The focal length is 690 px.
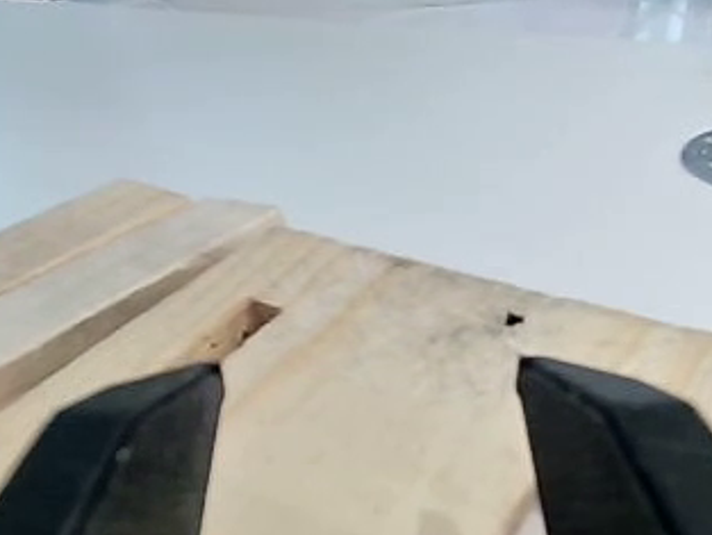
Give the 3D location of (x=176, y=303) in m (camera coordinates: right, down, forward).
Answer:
(-0.045, 0.009, 0.171)

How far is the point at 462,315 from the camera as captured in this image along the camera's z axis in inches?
6.11

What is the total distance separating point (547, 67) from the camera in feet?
1.244

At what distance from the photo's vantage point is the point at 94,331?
17.8cm

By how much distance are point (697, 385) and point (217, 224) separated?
0.141m

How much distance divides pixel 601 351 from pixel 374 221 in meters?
0.119

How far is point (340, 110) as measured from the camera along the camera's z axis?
0.352m

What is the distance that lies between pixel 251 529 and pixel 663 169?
0.702ft

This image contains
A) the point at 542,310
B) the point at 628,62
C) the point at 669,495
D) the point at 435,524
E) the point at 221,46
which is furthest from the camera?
the point at 221,46

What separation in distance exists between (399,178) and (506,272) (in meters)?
0.080

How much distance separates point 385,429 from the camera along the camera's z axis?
0.126m

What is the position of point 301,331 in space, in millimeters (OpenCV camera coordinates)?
(-12, 15, 156)

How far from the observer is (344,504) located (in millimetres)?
112

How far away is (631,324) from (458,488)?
0.191 ft

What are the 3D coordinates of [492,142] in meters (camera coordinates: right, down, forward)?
(0.057, -0.051, 0.297)

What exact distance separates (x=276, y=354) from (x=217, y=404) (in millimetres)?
51

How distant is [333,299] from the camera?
6.53 inches

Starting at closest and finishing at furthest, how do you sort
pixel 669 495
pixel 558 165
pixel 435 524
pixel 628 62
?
1. pixel 669 495
2. pixel 435 524
3. pixel 558 165
4. pixel 628 62

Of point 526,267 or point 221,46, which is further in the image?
point 221,46

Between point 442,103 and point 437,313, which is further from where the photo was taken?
point 442,103

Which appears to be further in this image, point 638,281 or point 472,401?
point 638,281

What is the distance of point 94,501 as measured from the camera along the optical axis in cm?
5.9

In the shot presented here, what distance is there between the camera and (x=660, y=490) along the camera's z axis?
6.1 cm
